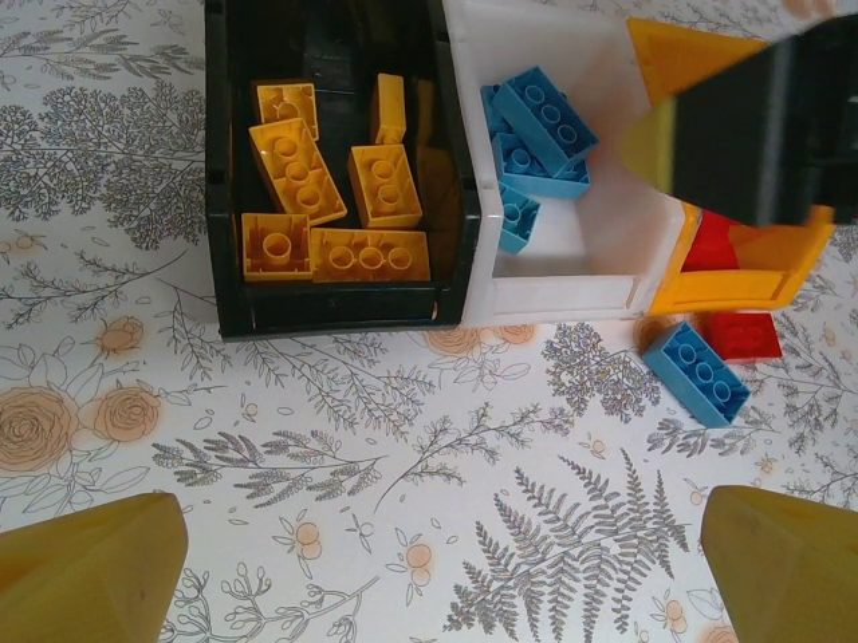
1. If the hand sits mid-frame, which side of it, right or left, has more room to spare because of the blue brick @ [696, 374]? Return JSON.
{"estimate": "left"}
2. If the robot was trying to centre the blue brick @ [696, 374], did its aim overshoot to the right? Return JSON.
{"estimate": "no"}
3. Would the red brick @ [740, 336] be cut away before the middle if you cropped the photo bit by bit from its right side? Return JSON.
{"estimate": "yes"}
